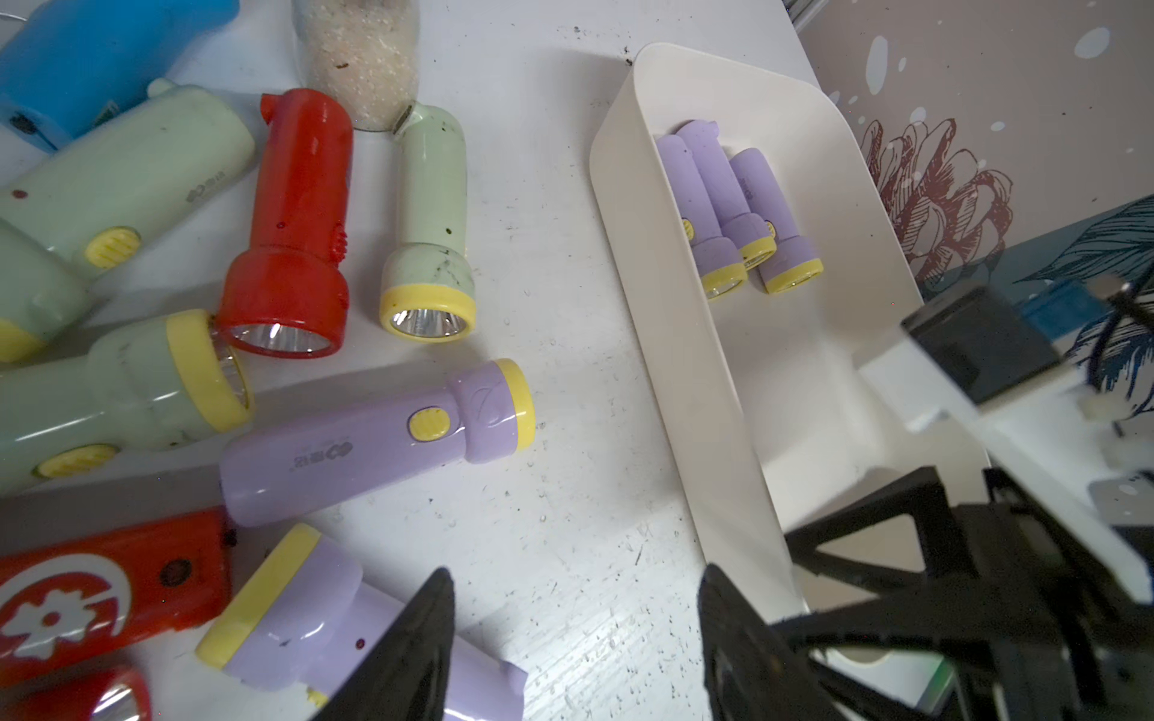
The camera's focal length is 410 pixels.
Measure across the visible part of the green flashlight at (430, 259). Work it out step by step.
Actual size: about 12.1 cm
Edges: (425, 341), (442, 109)
Size in pixels = sqrt((442 - 425)^2 + (341 - 109)^2) = 233 px
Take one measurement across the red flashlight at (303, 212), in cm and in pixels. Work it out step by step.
Actual size: about 12.1 cm
Edges: (274, 355), (327, 96)
Size in pixels = sqrt((327 - 274)^2 + (355 - 96)^2) = 264 px
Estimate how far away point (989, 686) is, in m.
0.116
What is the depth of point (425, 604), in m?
0.080
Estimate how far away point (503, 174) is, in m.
0.276
